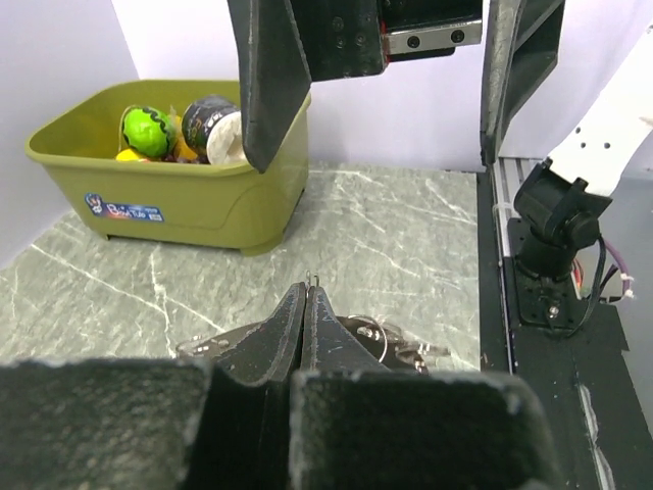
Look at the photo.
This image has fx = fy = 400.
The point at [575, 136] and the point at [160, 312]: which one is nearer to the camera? The point at [575, 136].
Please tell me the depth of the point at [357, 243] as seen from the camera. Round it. Approximately 61 cm.
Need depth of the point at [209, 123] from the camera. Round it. Approximately 58 cm.
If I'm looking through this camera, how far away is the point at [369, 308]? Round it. Approximately 51 cm.
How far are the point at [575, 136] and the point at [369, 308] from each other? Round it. Approximately 30 cm.
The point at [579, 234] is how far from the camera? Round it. Approximately 43 cm.
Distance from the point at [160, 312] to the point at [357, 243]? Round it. Approximately 29 cm.
